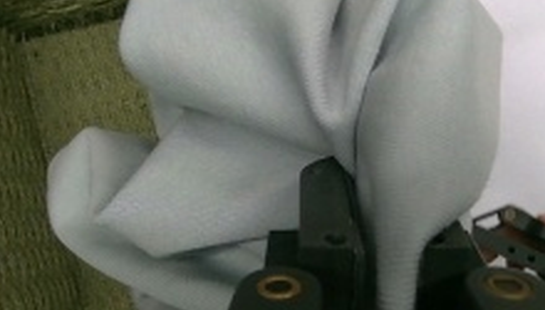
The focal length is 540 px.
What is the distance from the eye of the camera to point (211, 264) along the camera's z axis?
0.502 ft

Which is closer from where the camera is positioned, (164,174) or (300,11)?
(300,11)

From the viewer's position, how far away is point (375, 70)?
0.10 meters

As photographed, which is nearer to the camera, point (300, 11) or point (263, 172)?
point (300, 11)

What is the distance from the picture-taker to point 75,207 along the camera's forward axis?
15.2cm

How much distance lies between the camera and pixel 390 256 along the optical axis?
0.09 meters

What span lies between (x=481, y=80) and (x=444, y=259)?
0.109ft

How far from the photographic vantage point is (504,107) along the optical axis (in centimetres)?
42.0

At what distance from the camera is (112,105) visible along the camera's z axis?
437 millimetres

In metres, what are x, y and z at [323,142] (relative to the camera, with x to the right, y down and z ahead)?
(0.011, -0.003, 0.114)

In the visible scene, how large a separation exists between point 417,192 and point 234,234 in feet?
0.20

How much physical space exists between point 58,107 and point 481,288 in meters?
0.42

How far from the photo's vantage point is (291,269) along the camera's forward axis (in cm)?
7.6

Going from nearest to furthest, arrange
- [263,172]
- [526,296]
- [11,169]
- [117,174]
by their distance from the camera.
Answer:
[526,296]
[263,172]
[117,174]
[11,169]

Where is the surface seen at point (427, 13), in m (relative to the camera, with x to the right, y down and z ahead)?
(0.027, -0.024, 0.092)

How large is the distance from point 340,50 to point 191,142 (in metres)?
0.05

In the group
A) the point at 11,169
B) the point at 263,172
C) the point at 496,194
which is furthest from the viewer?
the point at 496,194

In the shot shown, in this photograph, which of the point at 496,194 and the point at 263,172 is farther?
the point at 496,194

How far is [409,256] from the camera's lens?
0.09m

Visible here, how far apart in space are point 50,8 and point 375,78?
38.2 cm

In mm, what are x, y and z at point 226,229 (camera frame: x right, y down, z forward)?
(-11, 19, 137)

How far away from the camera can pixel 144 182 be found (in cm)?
13.8
